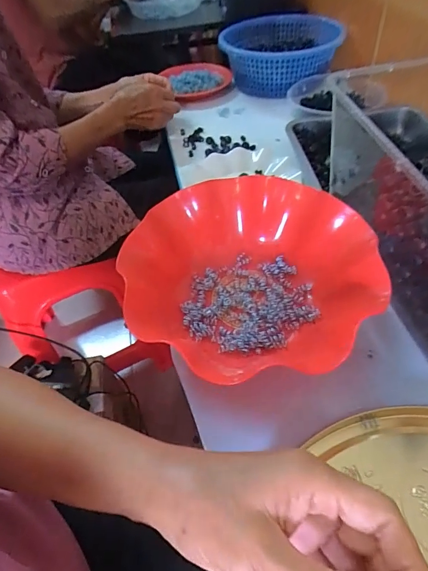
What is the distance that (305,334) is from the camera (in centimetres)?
33.8

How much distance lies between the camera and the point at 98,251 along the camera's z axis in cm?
72.6

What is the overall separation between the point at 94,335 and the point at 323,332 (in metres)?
1.024

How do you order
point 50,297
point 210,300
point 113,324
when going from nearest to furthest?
point 210,300 < point 50,297 < point 113,324

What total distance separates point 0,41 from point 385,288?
72.9 cm

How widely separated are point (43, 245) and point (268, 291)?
497mm

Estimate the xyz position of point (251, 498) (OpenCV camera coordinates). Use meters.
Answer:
(0.018, 0.101, 0.174)

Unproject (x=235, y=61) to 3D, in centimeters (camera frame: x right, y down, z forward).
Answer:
(4.6, -48.2, 78.7)

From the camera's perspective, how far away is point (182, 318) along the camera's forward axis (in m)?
0.353

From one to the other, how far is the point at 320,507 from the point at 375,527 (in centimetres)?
2.5

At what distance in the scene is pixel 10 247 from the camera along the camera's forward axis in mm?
682

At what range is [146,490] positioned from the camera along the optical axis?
19.2 cm

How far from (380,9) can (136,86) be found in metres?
0.478

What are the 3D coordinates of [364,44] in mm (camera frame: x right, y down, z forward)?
(311, -498, 756)

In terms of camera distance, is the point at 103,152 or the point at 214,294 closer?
the point at 214,294

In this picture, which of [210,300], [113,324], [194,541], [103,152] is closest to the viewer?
[194,541]

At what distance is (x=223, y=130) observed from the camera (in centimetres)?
82.4

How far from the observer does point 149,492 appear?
0.191m

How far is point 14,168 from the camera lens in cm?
57.5

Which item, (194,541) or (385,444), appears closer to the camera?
(194,541)

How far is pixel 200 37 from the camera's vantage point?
146.1 centimetres

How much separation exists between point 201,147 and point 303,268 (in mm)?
446

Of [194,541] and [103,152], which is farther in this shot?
[103,152]
